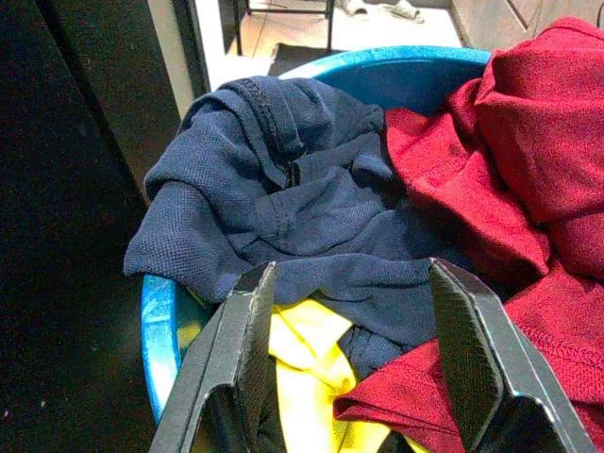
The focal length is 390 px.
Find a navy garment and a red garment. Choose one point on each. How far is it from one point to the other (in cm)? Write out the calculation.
Navy garment: pixel (276, 172), depth ≈ 22.7 cm
Red garment: pixel (559, 311), depth ≈ 16.3 cm
Offset in the image plane ≈ 14.3 cm
Depth offset = 22.7 - 16.3 = 6.4 cm
Straight-line distance = √(offset in the image plane² + depth offset²) = √(14.3² + 6.4²) = 15.7 cm
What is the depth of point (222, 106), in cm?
19.4
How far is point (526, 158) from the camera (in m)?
0.175
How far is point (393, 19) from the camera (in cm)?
166.9
